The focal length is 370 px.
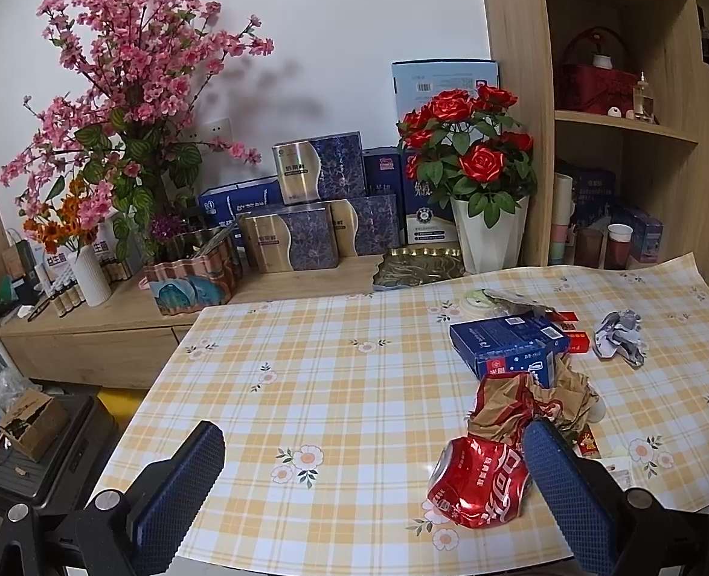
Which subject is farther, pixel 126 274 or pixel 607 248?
pixel 126 274

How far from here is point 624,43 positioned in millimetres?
660

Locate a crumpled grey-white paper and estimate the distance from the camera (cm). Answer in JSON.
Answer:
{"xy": [622, 337], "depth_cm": 43.1}

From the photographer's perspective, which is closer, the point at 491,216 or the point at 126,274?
the point at 491,216

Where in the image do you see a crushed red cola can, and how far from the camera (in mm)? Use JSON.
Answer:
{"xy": [480, 483], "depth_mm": 326}

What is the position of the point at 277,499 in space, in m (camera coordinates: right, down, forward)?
(-0.091, 0.240, 0.369)

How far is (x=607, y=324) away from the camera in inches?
19.02

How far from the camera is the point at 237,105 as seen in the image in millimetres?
970

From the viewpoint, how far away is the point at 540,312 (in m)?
0.528

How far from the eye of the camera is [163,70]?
702 millimetres

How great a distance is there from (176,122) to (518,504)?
1105 mm

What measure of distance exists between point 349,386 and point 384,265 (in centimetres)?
45.4

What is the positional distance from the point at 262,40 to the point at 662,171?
41.37 inches

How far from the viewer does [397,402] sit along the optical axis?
484mm

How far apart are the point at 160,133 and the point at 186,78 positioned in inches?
14.39

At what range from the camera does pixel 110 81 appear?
2.273ft

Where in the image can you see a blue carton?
(507, 344)

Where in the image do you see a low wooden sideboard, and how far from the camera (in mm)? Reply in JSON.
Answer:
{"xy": [102, 331], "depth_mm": 909}

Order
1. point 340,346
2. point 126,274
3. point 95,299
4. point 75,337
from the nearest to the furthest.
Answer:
point 340,346
point 75,337
point 95,299
point 126,274

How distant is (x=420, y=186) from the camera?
94.1 centimetres

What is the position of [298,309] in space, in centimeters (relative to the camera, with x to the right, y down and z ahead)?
(-11.3, 4.2, 73.8)
